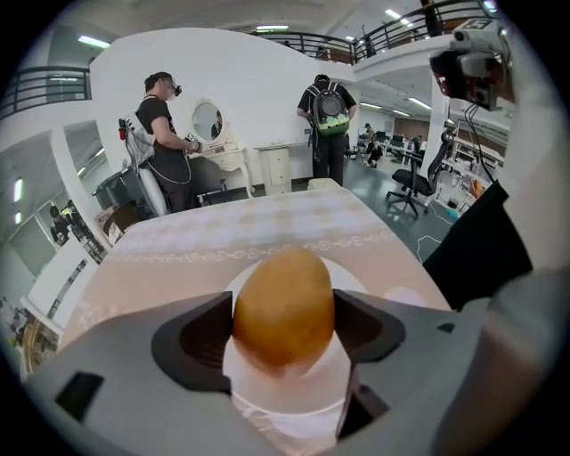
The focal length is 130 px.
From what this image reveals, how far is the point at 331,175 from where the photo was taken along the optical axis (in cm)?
162.6

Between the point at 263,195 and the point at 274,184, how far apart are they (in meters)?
0.408

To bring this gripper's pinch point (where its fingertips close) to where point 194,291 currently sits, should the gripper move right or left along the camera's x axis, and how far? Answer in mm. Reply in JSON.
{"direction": "left", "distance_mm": 121}

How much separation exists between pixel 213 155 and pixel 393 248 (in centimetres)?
200.9

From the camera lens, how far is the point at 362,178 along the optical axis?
2393mm

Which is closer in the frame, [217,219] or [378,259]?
[378,259]

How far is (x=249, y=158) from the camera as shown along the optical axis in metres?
1.979

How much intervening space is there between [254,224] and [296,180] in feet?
7.505

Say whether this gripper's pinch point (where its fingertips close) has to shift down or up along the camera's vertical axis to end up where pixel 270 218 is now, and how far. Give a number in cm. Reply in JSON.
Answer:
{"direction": "up", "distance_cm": 6.8}

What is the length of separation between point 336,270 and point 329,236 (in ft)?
0.229

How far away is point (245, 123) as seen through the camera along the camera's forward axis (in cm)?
165.4

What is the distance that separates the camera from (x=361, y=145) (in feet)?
14.420

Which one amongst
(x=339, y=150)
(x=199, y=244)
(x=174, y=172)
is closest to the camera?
(x=199, y=244)

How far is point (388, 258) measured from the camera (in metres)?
0.149

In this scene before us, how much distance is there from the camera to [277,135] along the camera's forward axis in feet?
6.058

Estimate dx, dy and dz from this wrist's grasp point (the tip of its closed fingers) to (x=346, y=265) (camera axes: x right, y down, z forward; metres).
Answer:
(0.067, -0.006, 0.041)

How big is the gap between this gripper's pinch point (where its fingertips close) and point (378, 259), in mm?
120

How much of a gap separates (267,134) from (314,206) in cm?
208.7

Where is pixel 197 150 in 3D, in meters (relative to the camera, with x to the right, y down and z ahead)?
(-0.688, -0.602, 0.864)

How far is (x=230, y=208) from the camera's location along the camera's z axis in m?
0.299

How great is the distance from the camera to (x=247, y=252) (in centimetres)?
18.7

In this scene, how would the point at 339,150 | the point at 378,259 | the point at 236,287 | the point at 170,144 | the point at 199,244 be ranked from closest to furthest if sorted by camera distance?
the point at 236,287, the point at 378,259, the point at 199,244, the point at 170,144, the point at 339,150

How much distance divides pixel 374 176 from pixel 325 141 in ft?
6.063

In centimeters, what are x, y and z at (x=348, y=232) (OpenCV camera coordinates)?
(9.8, 1.0, 19.6)

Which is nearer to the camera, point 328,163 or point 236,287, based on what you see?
point 236,287

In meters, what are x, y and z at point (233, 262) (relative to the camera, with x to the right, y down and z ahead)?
(-0.070, 0.049, 0.175)

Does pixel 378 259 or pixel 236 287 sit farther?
pixel 378 259
